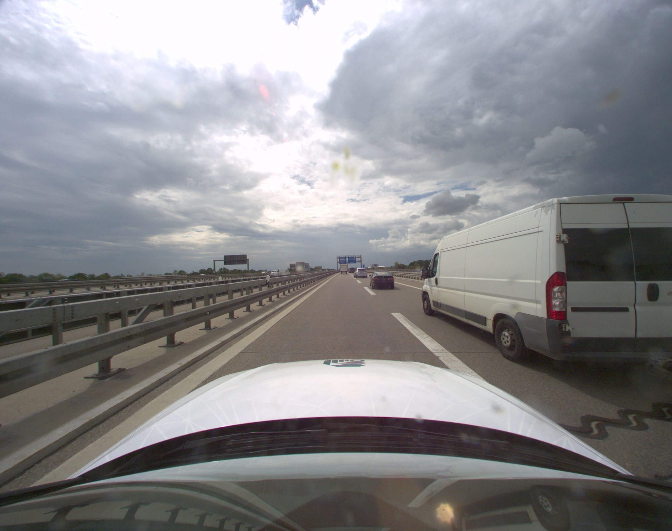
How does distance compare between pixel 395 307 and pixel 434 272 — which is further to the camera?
pixel 395 307

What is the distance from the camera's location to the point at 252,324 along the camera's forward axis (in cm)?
671

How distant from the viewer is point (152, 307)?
4.36 meters

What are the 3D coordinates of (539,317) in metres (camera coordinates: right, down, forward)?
(2.66, 0.71, 3.36)

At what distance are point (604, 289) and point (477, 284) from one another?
2363mm

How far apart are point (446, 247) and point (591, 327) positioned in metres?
4.10

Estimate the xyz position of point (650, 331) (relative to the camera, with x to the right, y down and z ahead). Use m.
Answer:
(3.25, 0.70, 2.63)

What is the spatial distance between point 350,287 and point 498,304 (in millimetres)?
16207

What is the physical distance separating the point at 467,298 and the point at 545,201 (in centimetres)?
251

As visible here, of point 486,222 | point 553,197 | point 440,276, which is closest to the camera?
point 553,197

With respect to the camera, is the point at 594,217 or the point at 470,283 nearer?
the point at 594,217

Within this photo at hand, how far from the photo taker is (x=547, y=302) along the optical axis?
326cm

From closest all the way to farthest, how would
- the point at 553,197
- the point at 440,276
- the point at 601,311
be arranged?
the point at 601,311 < the point at 553,197 < the point at 440,276

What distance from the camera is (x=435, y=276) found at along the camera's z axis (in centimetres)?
718

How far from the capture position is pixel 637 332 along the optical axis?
262 centimetres

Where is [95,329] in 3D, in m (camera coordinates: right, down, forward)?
(-3.38, 0.89, 3.47)

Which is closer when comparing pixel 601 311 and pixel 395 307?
pixel 601 311

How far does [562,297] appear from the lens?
303 centimetres

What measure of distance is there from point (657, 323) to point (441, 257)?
4.45m

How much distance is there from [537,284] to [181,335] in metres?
6.72

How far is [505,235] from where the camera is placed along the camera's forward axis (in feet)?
13.8

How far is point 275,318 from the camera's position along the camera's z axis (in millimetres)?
7744

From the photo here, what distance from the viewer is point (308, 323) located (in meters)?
6.92
